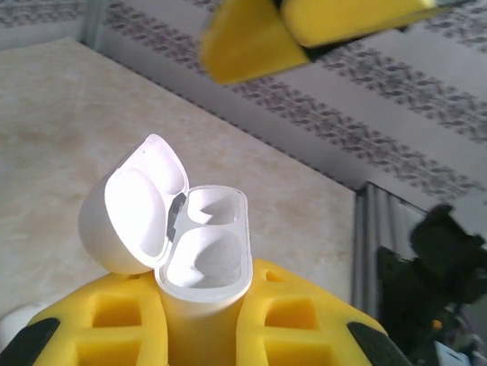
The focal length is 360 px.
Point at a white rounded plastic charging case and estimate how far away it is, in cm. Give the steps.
Location: (144, 222)
Endpoints: (99, 180), (250, 282)
Span in pixels = √((250 - 99)² + (282 - 180)²) = 182 px
Actual span ≈ 3.8 cm
Depth = focal length × actual span / span in pixels = 360 × 3.8 / 182 = 7.5 cm
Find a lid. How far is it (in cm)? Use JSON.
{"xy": [128, 213], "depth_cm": 7.6}
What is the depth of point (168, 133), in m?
0.627
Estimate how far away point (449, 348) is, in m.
0.448
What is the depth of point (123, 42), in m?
0.849
